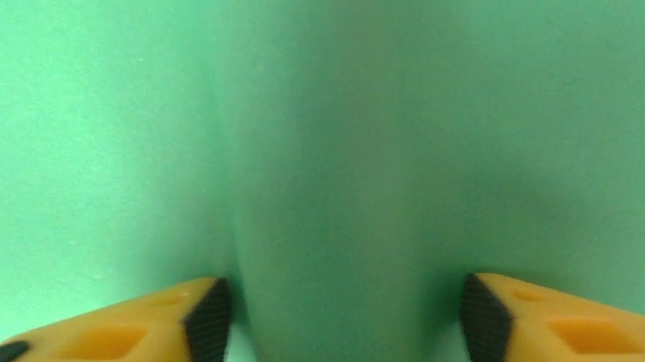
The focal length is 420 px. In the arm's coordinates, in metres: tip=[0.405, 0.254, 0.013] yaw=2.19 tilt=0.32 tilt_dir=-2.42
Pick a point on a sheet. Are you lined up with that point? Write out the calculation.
Sheet: at (444, 41)
Spot straight below the gripper: (345, 297)
Offset right in the picture ~ 0.019 m
Offset up in the picture ~ 0.055 m
Picture right, in the arm's axes = (cos(yaw), sin(yaw)) = (cos(2.19), sin(2.19)) = (-0.580, 0.814)
Picture up, in the arm's axes = (-sin(yaw), cos(yaw)) = (-0.814, -0.580)
Move = offset right * picture right + offset up * picture up = 0.019 * (-0.580, 0.814) + 0.055 * (-0.814, -0.580) = (-0.056, -0.016) m
Target = tip + move = (0.405, 0.254) + (-0.056, -0.016) = (0.349, 0.238) m
Length of the move = sqrt((-0.056)**2 + (-0.016)**2) = 0.058 m
Lined up (within 0.02 m)? 0.058 >= 0.02, so no
